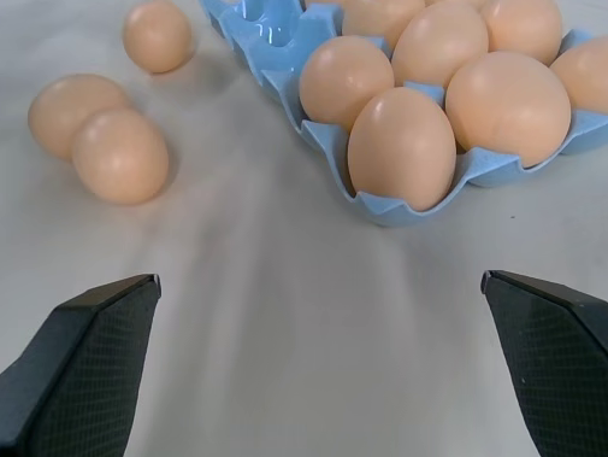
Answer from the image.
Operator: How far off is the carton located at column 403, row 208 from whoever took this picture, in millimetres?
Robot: Around 165 millimetres.
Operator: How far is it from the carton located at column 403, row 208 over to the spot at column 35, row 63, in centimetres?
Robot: Around 29.9 centimetres.
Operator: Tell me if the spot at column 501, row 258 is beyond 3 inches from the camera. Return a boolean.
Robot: True
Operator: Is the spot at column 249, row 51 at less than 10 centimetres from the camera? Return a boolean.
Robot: False
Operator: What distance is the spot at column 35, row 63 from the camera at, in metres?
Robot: Around 0.333 metres.
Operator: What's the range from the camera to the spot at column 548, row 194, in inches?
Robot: Around 7.8 inches.
